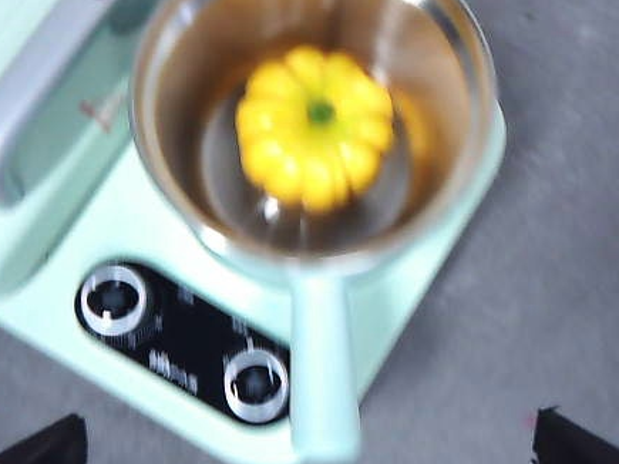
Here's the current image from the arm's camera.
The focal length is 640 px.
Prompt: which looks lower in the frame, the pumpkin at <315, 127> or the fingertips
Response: the fingertips

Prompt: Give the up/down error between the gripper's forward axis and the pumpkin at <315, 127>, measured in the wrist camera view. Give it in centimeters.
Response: up 2.9

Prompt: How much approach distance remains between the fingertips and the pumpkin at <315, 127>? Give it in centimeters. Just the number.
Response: 21.0

